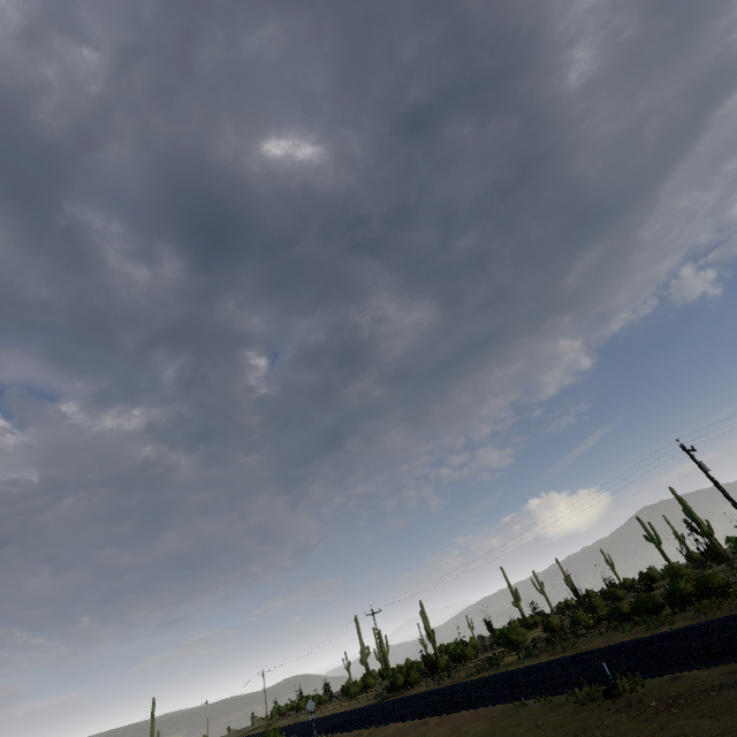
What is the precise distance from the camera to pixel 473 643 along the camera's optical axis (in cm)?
5147

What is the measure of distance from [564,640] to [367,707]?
22505 mm

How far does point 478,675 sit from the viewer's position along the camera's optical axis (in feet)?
99.5

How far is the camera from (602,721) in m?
11.5

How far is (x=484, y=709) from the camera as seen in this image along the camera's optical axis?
18250 millimetres

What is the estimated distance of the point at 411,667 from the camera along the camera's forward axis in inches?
1759

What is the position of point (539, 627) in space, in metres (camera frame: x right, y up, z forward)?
(24.51, -37.05, 52.81)

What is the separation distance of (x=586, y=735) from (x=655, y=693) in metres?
2.92

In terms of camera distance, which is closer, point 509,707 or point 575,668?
point 509,707

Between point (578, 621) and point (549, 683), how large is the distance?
19.4 m

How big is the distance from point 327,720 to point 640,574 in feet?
157

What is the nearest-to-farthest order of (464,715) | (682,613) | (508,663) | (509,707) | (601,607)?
(509,707) → (464,715) → (682,613) → (508,663) → (601,607)

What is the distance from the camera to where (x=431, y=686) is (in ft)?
113

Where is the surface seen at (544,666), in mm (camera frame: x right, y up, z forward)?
(10968, -18592, 23016)

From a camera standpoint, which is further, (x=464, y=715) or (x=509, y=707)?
(x=464, y=715)

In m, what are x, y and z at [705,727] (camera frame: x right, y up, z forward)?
(8.12, -8.65, 8.88)

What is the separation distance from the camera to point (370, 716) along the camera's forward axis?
1182 inches

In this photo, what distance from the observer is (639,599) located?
24.8 m

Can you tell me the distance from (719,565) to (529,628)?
24.7 meters

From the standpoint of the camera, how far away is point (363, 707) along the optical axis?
38.5 meters

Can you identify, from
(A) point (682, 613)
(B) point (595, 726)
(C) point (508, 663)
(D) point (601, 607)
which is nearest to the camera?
(B) point (595, 726)

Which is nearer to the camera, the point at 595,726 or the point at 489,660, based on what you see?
the point at 595,726

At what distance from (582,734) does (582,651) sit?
15387 millimetres
